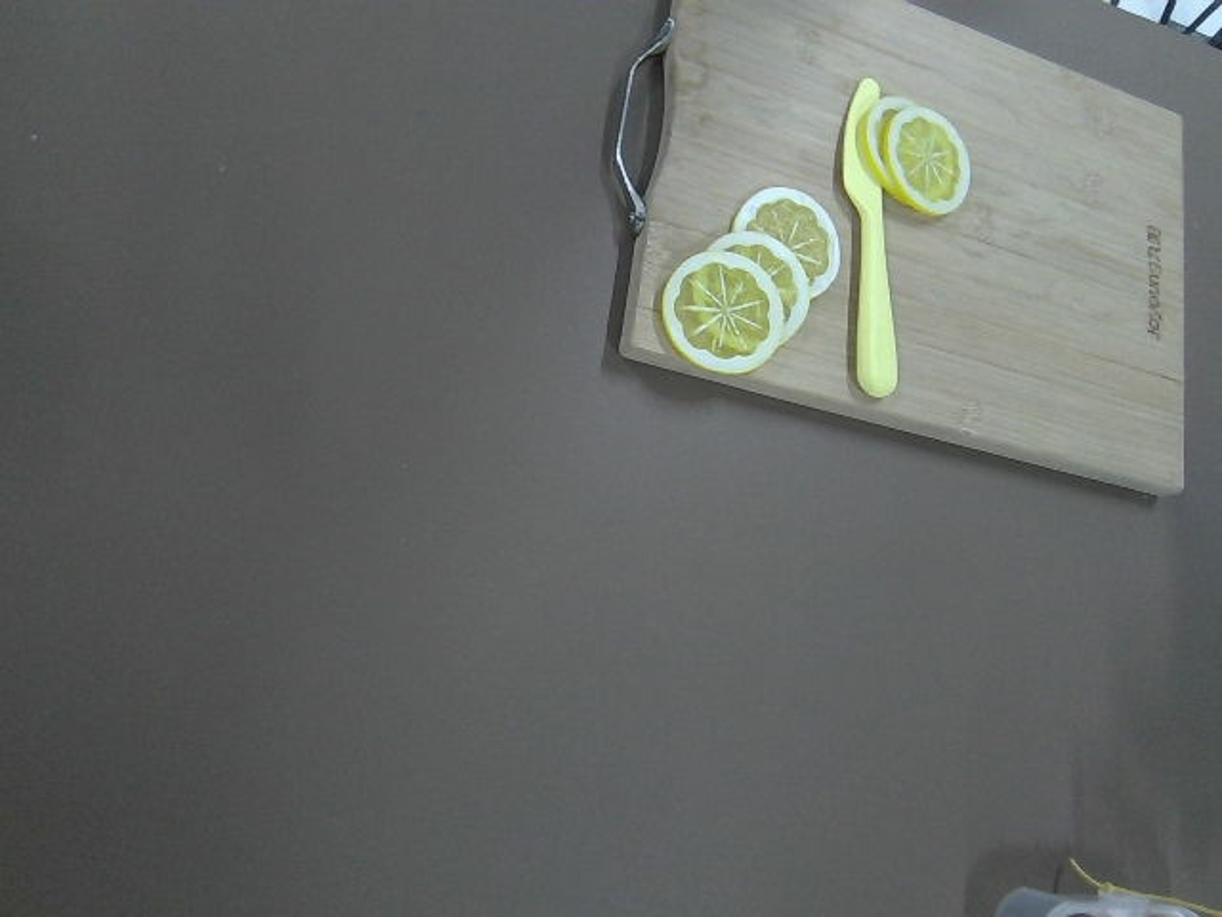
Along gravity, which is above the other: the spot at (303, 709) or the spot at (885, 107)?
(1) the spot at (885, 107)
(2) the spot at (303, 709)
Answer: 1
